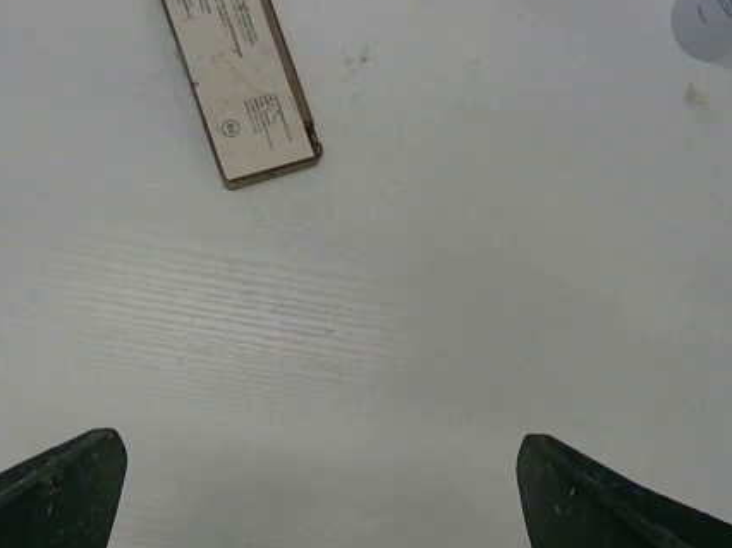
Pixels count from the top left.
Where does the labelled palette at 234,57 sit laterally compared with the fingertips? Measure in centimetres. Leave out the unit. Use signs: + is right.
-5.0
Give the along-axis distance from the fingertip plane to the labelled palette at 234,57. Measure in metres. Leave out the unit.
0.241
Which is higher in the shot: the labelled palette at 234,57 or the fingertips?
the labelled palette at 234,57
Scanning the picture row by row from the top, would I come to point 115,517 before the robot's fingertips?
no
